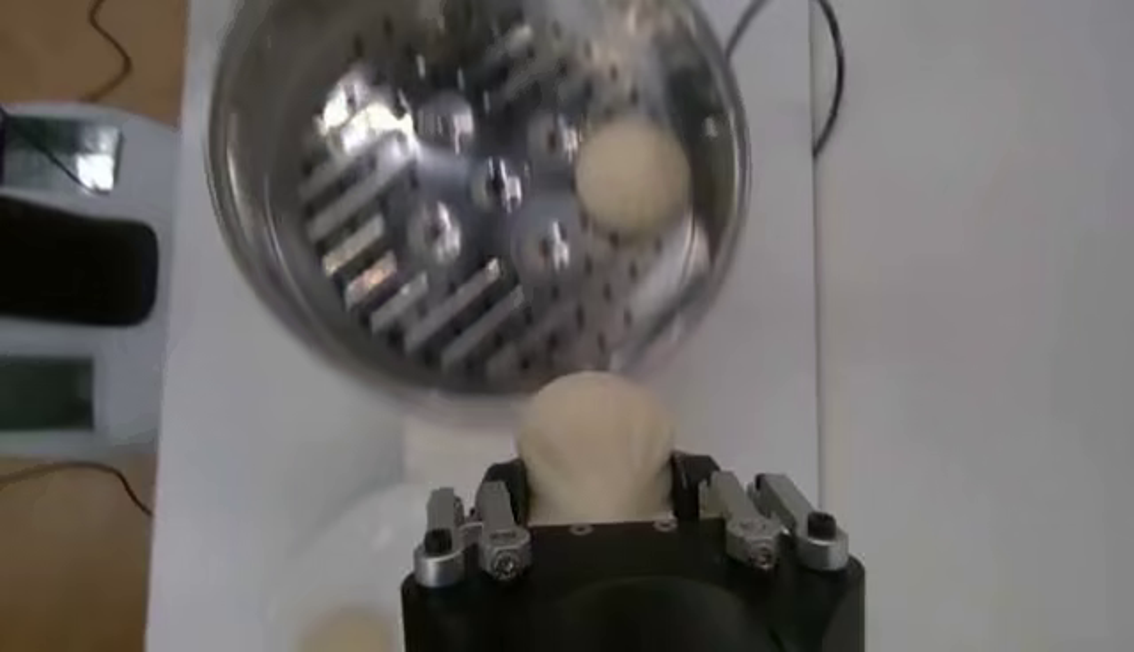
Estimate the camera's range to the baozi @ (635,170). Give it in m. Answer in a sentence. The range from the camera to the baozi @ (635,170) is 0.367 m.
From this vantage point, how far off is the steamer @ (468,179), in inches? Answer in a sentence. The depth of the steamer @ (468,179) is 15.0 in.
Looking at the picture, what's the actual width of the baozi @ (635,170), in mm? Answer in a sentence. The baozi @ (635,170) has a width of 74 mm.
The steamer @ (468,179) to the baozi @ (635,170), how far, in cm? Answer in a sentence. The actual distance between the steamer @ (468,179) and the baozi @ (635,170) is close to 10.8 cm.
